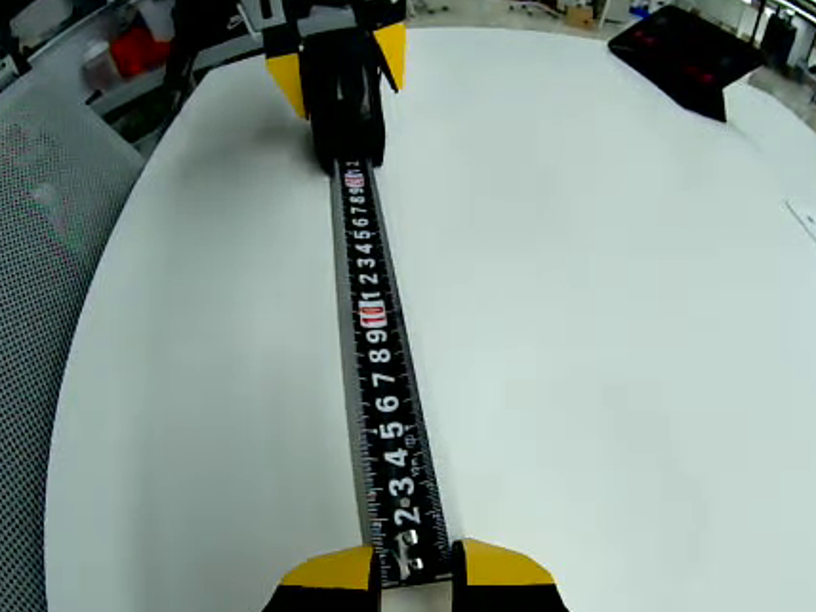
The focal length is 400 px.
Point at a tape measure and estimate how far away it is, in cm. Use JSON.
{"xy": [395, 466], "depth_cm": 13.2}
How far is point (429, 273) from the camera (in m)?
0.19
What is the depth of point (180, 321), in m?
0.18
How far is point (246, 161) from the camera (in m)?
0.26
